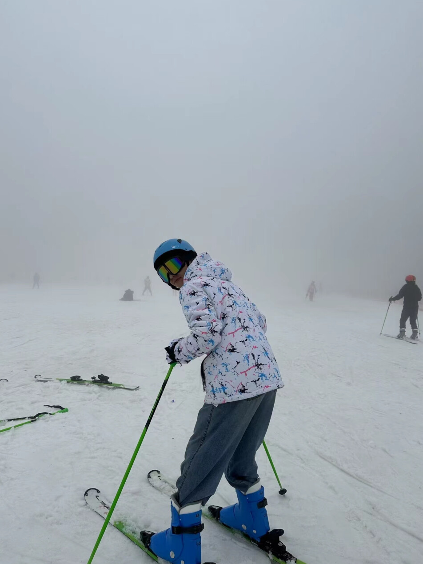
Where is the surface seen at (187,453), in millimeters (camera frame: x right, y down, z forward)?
(-158, 1142, 2090)

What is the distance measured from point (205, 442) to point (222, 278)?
111 centimetres

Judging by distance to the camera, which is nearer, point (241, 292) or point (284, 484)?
point (241, 292)

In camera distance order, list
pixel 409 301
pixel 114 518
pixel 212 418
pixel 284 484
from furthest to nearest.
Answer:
pixel 409 301, pixel 284 484, pixel 114 518, pixel 212 418

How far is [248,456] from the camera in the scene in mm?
2313

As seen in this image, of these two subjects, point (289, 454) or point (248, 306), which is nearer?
point (248, 306)

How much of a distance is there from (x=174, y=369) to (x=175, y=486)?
13.8 ft

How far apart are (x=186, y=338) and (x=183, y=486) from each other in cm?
96

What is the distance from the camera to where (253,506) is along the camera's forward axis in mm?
2371

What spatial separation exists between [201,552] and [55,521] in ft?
4.08

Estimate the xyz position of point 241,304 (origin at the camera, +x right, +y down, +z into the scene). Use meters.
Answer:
(0.21, 0.17, 2.24)

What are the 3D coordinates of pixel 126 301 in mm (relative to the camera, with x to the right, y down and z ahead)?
(-5784, 1356, 21468)

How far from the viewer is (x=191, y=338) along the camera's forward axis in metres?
2.05

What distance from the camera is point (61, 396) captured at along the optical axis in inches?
205

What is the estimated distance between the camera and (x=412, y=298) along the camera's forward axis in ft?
37.0

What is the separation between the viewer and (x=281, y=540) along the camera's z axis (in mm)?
2592

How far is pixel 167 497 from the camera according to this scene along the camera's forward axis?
9.81 ft

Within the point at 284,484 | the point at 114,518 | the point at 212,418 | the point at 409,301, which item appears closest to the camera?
the point at 212,418

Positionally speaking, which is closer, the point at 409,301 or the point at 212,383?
the point at 212,383

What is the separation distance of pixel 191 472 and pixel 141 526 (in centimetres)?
107

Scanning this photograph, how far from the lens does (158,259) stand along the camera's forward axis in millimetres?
2402

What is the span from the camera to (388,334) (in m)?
12.5

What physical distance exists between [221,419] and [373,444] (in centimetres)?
333
